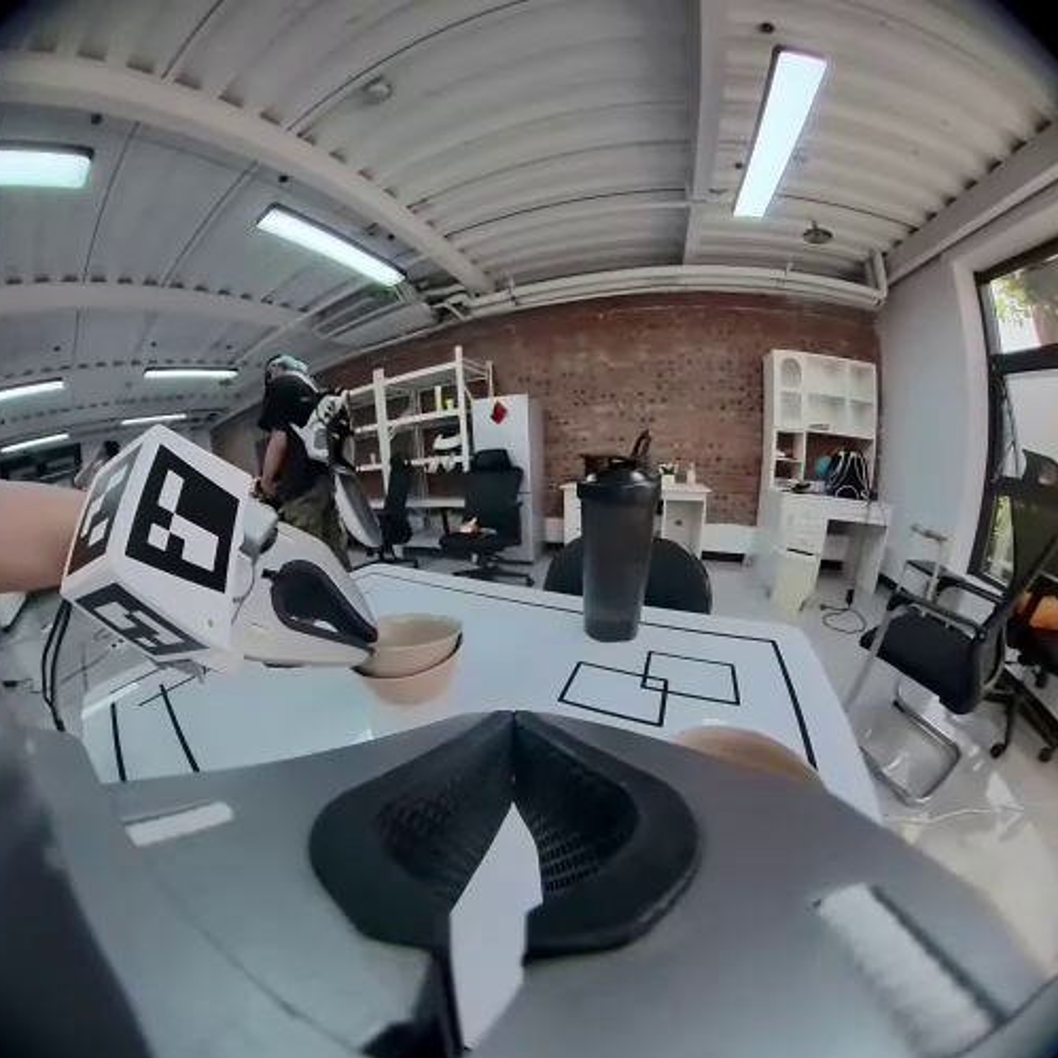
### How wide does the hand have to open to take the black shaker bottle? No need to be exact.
approx. 73 mm

